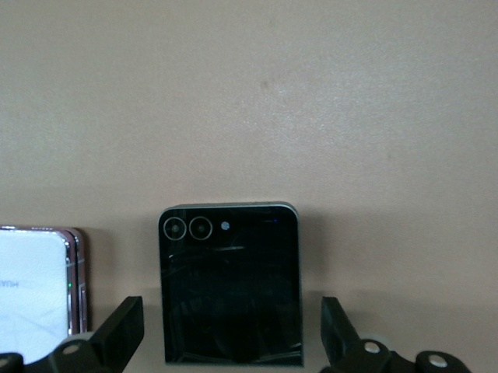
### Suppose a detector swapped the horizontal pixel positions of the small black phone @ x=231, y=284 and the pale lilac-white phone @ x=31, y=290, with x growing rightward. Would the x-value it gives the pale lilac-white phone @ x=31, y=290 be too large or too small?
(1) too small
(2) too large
2

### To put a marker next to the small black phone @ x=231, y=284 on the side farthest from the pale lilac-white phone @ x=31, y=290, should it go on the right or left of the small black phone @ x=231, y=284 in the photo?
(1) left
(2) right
2

